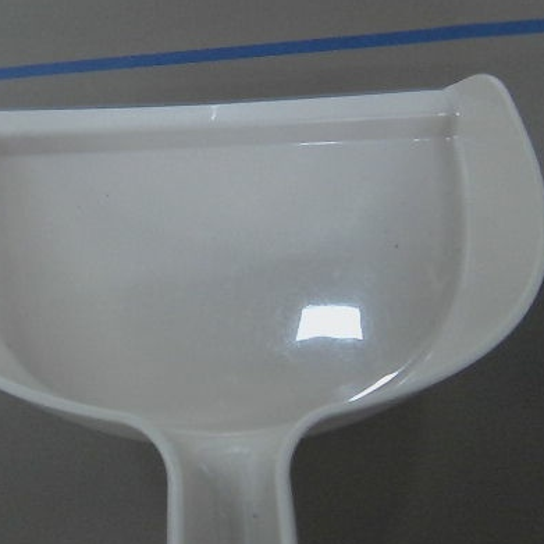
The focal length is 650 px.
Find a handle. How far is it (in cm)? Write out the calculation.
Position in the image: (231, 512)
Edges: (168, 523), (293, 517)
Apparent size = √((293 - 168)² + (523 - 517)²) = 125 px
Real size ≈ 2.8 cm
Depth = focal length · real size / apparent size = 650 · 2.8 / 125 = 14.6 cm
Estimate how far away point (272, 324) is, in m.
0.26
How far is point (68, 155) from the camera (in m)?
0.28
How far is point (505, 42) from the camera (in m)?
0.36
